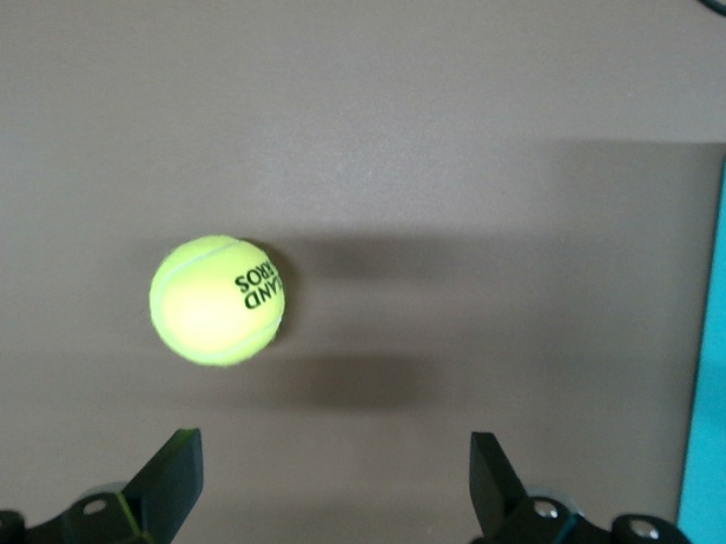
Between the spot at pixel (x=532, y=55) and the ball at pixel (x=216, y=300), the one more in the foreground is the ball at pixel (x=216, y=300).
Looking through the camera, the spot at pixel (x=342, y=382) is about 28.2 cm away.
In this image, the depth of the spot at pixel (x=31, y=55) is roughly 26.1 cm.
